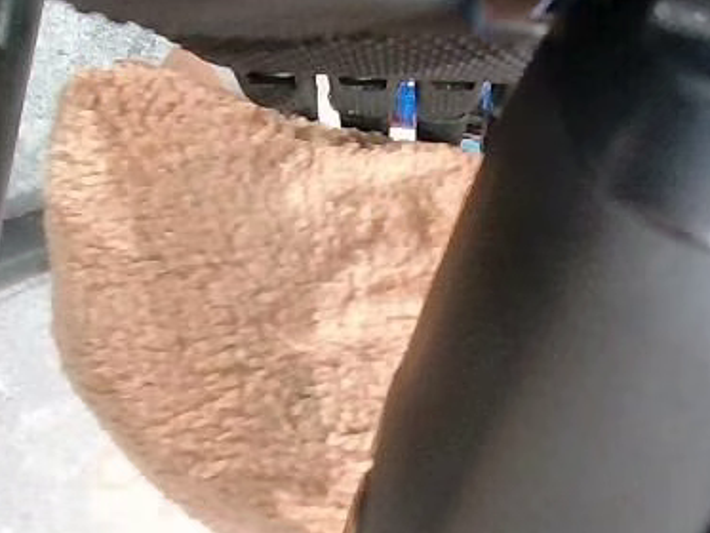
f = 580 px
What's the 3D distance the spot at (682, 524) to the spot at (686, 278)? 3.5 centimeters
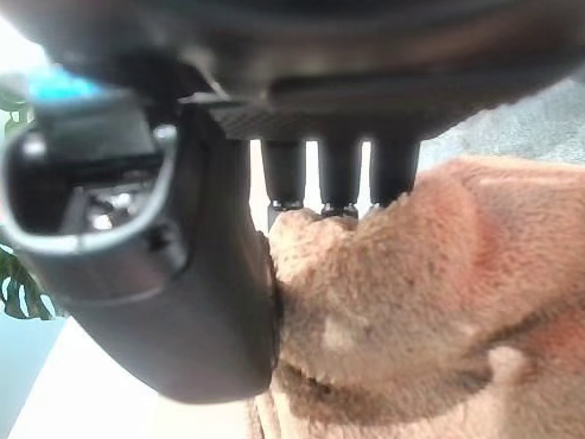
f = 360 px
What's the 3D distance the spot at (40, 221) to the spot at (205, 395)? 5.6 centimeters
